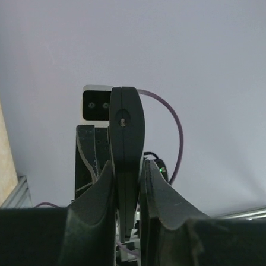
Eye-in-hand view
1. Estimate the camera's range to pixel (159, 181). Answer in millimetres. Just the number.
113
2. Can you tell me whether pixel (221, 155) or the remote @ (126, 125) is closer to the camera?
remote @ (126, 125)
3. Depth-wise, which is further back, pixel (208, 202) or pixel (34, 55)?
pixel (208, 202)
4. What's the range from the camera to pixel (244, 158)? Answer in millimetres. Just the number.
971
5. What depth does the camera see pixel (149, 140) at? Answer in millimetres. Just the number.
910
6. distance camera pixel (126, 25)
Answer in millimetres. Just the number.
820
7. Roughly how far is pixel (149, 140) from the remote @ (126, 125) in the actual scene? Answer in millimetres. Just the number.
811
